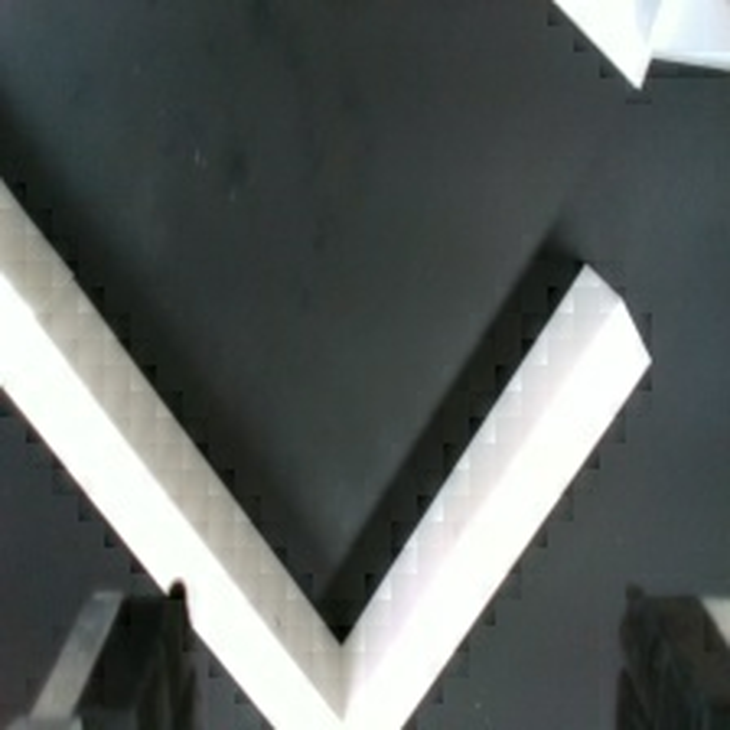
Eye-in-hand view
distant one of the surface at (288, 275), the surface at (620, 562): surface at (620, 562)
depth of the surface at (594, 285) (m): 0.212
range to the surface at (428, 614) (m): 0.220
